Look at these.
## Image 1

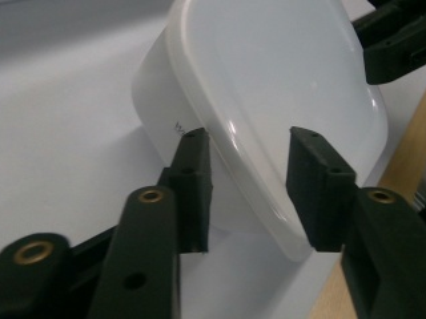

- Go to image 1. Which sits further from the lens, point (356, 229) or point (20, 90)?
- Looking at point (20, 90) and point (356, 229), the one further back is point (20, 90).
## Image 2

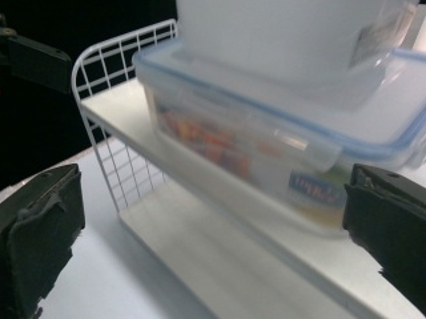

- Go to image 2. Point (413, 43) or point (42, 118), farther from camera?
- Of the pair point (413, 43) and point (42, 118), the one farther out is point (413, 43).
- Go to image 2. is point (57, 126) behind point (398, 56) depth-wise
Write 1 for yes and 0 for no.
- 1
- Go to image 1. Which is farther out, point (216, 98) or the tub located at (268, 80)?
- Comparing the tub located at (268, 80) and point (216, 98), the more distant object is the tub located at (268, 80).
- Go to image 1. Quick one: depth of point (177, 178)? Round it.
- Point (177, 178) is at a depth of 8 centimetres.
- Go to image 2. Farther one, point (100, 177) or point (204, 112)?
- Of point (100, 177) and point (204, 112), the one farther from the camera is point (100, 177).
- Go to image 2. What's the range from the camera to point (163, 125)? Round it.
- Point (163, 125) has a depth from the camera of 24 centimetres.
